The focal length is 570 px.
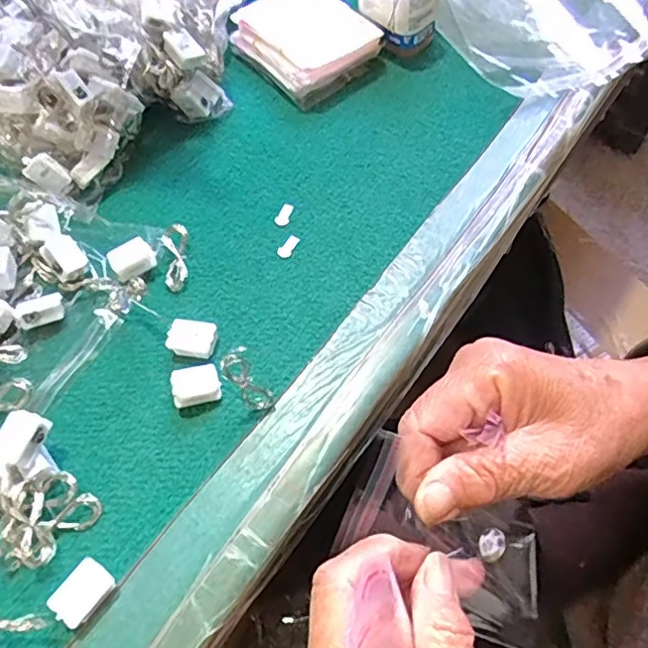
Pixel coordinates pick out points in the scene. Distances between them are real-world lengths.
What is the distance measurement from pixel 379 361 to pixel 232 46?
1.027 ft

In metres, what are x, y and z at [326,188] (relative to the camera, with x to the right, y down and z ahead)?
(0.002, -0.099, 0.417)

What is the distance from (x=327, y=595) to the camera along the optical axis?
0.20 m

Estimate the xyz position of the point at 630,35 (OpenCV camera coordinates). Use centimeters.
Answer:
(25.2, -23.7, 46.6)

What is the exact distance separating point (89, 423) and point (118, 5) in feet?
0.95

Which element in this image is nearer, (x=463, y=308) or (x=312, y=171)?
(x=463, y=308)

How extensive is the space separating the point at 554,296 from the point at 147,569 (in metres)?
0.64

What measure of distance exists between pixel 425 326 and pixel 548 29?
28.9 cm

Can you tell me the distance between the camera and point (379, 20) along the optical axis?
0.47 m

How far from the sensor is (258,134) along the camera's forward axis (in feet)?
1.47

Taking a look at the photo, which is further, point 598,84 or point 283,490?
point 598,84

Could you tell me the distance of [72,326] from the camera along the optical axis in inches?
14.73

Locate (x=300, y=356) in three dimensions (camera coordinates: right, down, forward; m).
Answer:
(-0.015, 0.020, 0.353)

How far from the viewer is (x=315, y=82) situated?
44.1 cm

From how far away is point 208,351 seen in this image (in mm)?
349

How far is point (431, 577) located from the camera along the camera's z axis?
0.22 metres

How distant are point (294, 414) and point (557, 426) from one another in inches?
6.08

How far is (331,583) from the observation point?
20.2 cm

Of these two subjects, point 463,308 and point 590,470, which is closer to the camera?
point 590,470

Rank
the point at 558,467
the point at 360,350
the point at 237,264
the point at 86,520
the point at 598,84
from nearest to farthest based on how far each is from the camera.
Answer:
1. the point at 558,467
2. the point at 86,520
3. the point at 360,350
4. the point at 237,264
5. the point at 598,84

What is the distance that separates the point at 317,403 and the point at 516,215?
198 millimetres

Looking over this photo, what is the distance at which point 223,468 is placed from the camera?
32.5 centimetres

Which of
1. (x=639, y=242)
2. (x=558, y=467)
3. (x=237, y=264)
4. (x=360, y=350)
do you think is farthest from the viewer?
(x=639, y=242)
